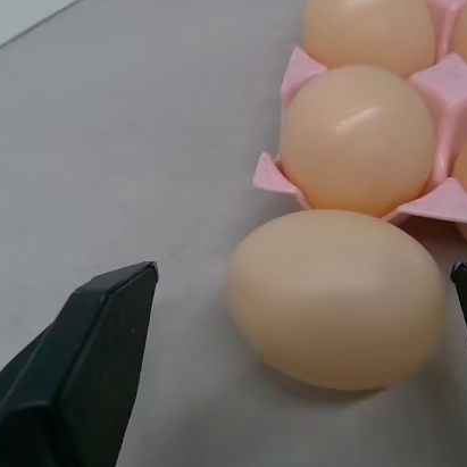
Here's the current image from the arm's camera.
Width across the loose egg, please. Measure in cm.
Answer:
4.3 cm
